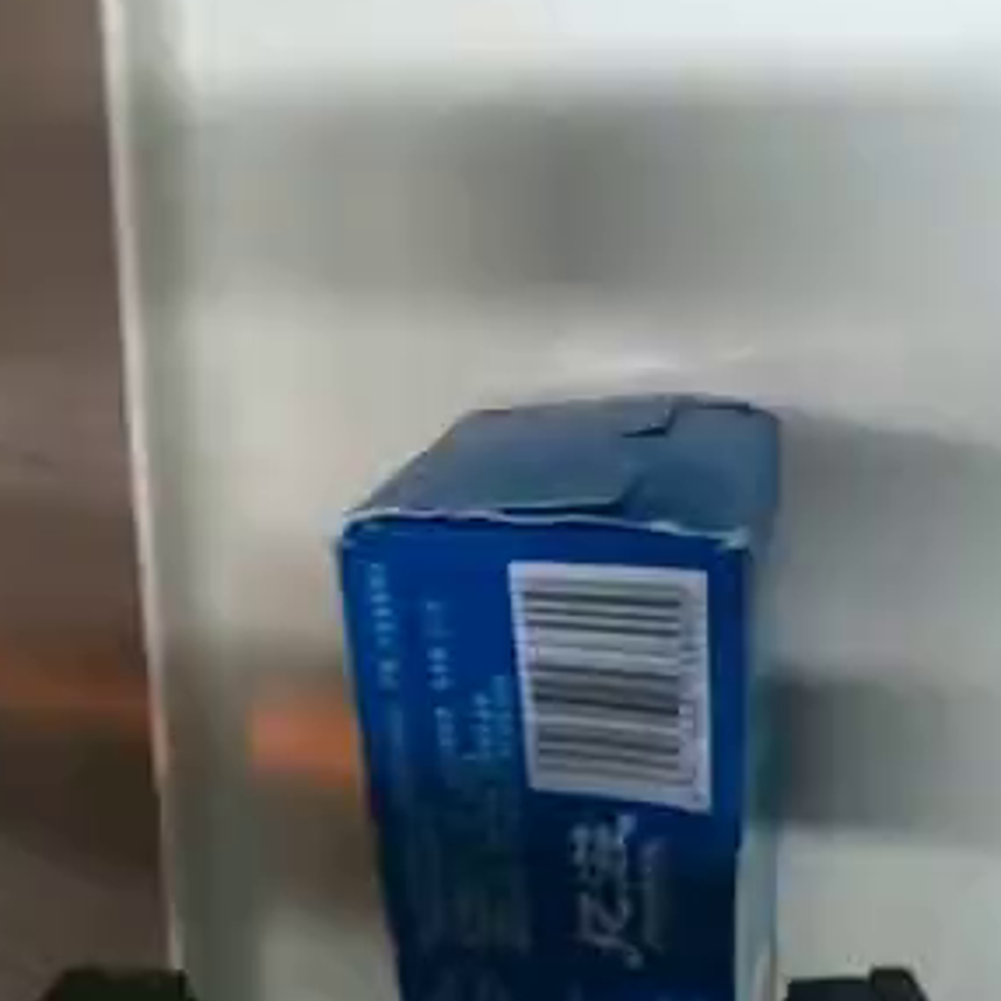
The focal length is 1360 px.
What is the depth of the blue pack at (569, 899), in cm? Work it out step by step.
Actual span ≈ 5.2 cm
Opposite edges: (386, 899), (743, 899)
Span in the image = 743 - 386 = 357 px
Distance from the camera = focal length × actual span / span in the image = 1360 × 5.2 / 357 = 19.8 cm
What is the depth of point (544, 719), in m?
0.18
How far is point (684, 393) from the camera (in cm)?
21.7
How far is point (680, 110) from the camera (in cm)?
20.2
